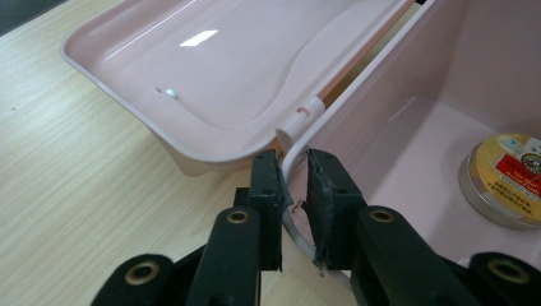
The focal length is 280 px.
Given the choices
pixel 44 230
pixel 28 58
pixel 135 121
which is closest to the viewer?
pixel 44 230

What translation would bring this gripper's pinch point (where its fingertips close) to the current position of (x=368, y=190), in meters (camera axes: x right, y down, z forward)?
(0.068, 0.022, 0.107)

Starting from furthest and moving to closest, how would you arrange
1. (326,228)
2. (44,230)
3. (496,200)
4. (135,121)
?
(135,121)
(44,230)
(496,200)
(326,228)

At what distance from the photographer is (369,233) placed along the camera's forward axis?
6.4cm

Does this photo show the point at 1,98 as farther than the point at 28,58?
No

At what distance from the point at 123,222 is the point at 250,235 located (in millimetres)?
191

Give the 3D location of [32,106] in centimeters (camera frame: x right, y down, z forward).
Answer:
(-23.6, -4.6, 27.2)

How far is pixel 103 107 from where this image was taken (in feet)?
0.88

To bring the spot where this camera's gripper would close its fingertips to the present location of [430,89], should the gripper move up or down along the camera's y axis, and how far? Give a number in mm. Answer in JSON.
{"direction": "up", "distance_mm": 66}

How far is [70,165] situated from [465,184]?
1.075 ft

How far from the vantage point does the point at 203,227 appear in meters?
0.21

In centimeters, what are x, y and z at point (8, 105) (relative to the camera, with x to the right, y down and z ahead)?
(-26.0, -4.8, 27.3)

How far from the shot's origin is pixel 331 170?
0.294ft

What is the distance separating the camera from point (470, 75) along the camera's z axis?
22.5cm

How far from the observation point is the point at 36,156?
0.804 feet

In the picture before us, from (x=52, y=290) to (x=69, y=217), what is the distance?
52 millimetres

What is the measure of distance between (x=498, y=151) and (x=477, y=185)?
0.03m

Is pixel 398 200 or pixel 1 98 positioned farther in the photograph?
pixel 1 98

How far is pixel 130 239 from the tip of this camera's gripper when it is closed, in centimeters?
16.1

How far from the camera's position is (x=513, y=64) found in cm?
20.0

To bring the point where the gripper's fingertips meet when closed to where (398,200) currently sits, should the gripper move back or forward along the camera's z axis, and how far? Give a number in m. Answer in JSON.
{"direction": "forward", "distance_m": 0.103}

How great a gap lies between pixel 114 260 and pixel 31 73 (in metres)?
0.23

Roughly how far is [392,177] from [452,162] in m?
0.05

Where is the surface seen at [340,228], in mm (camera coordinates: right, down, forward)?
(19, 21, 77)

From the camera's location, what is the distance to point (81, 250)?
0.676ft

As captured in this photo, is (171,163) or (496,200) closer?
(496,200)

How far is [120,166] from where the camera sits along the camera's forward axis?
0.24m
